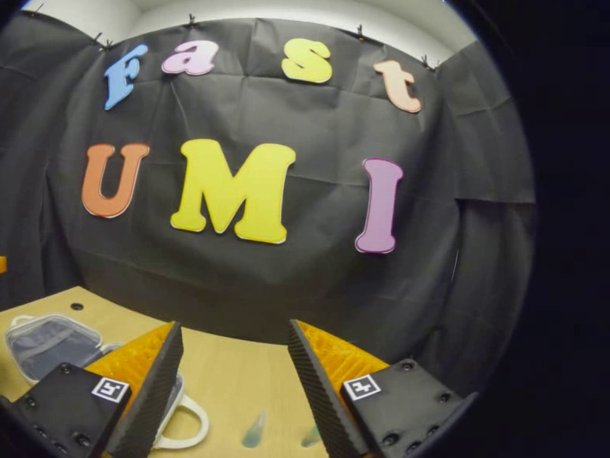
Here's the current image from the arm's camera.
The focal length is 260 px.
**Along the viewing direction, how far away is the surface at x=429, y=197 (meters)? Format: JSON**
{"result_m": 0.913}

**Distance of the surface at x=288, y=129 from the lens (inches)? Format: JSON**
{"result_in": 32.3}

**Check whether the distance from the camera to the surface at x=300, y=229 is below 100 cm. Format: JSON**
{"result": true}

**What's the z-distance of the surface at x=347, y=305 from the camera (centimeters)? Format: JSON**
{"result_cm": 84.1}

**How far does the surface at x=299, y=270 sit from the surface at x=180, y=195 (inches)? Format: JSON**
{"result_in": 19.1}

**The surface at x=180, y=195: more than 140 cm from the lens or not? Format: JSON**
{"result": false}

